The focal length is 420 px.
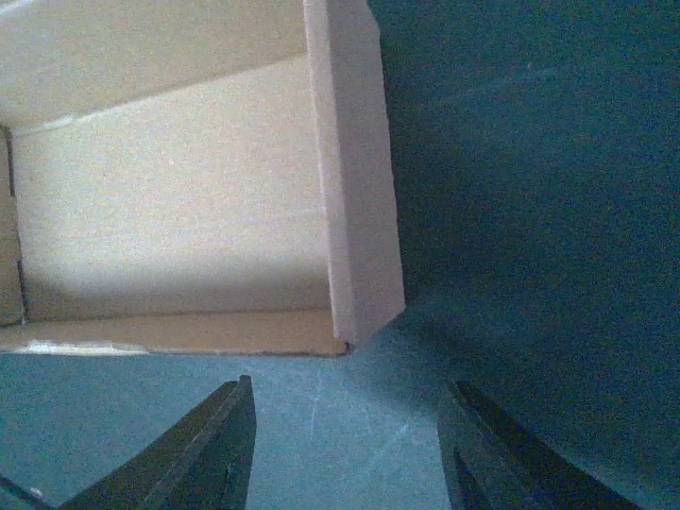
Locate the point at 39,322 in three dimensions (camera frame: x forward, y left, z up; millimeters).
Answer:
(187, 134, -30)

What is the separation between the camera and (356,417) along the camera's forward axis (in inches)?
5.50

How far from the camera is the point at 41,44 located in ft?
0.431

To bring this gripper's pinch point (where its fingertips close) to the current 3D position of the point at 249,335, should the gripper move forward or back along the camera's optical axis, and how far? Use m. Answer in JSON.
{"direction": "forward", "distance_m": 0.019}

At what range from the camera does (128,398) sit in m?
0.172

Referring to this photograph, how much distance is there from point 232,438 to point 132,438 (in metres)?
0.121

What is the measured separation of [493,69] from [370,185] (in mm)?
57

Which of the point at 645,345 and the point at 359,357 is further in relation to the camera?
the point at 359,357

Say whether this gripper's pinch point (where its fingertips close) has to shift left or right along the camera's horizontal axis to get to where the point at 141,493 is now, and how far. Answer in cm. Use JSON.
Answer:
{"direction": "left", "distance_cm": 2.7}

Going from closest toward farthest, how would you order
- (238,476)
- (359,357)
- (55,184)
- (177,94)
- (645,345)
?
(238,476) → (645,345) → (359,357) → (177,94) → (55,184)

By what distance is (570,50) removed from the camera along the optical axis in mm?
117

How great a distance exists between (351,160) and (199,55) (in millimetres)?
84

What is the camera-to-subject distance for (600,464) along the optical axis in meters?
0.116

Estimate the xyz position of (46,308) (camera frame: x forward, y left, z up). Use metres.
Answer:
(0.187, 0.132, -0.024)

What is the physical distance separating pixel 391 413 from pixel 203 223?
0.315 feet

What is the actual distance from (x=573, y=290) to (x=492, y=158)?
45 mm

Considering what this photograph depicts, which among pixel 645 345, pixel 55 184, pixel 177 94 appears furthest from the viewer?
pixel 55 184

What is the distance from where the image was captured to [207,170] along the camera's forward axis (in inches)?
6.17

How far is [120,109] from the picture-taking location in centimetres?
17.0

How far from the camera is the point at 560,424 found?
11.9 cm

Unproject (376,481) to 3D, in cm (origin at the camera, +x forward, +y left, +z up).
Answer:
(13.8, -1.4, -7.5)

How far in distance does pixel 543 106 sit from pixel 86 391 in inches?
8.15

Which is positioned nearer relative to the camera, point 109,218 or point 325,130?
point 325,130

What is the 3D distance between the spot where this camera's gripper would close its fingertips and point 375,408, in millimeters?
46

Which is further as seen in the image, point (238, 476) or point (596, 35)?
point (596, 35)

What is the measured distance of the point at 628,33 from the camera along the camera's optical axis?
0.112 m

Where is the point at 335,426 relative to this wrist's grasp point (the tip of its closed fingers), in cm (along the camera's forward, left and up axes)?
(4.7, 0.3, -2.5)
